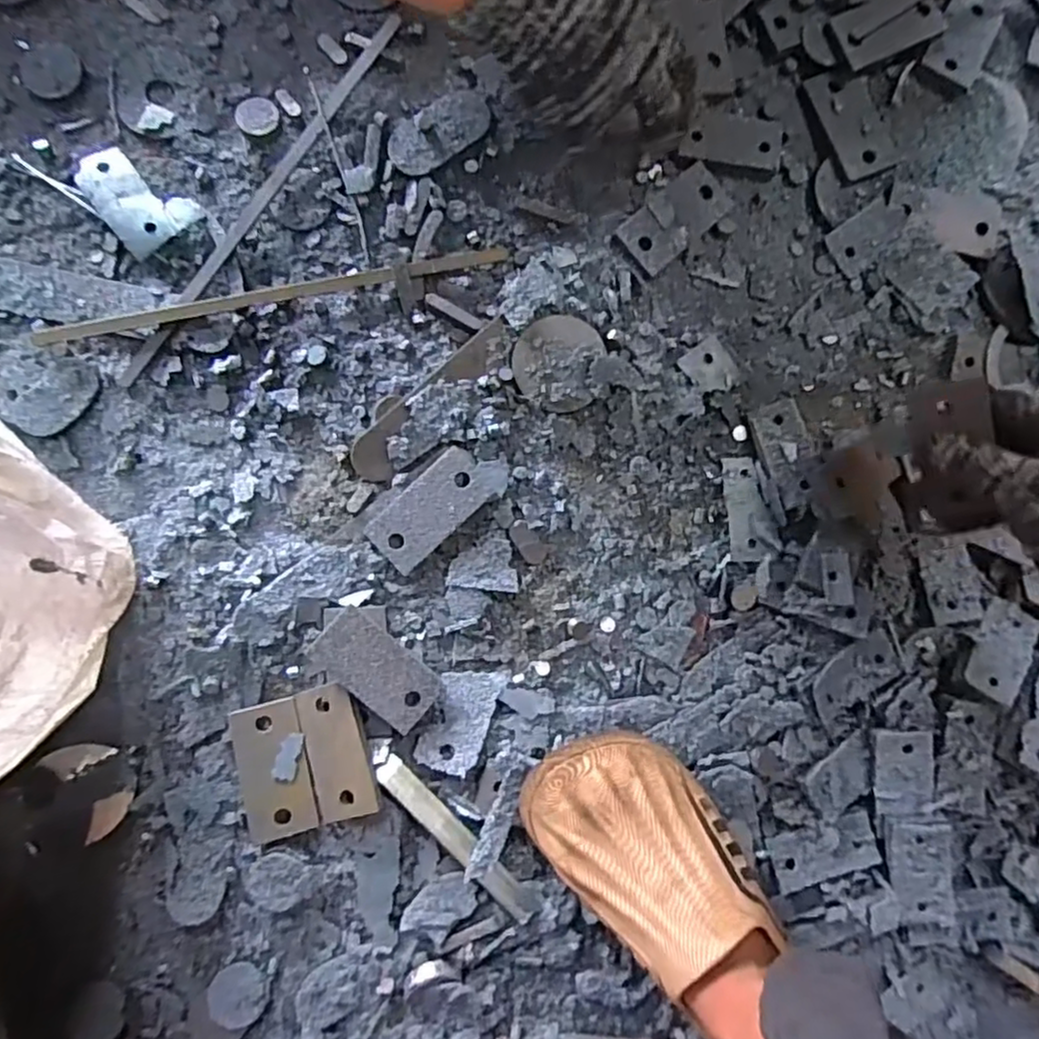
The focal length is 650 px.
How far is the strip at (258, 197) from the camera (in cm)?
50.9
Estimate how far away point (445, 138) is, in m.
0.524
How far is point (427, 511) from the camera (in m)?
0.502
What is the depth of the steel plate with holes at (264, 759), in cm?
49.1
